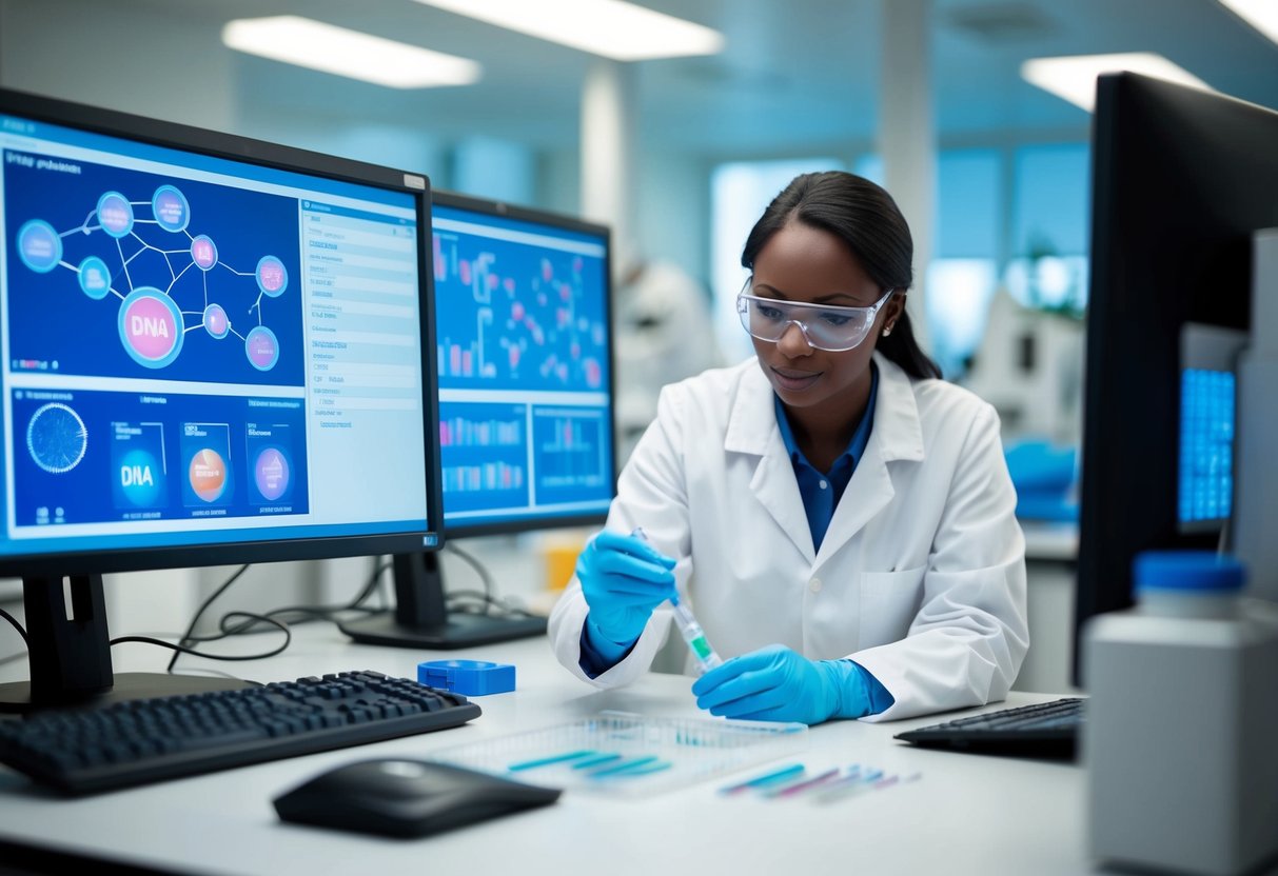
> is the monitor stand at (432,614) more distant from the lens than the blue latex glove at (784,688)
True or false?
true
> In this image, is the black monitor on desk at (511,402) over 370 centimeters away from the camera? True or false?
false
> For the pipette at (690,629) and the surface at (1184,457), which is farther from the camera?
the pipette at (690,629)
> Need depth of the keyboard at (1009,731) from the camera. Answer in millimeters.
1530 millimeters
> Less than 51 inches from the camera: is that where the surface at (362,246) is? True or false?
false
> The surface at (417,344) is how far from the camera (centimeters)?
188.7 centimeters
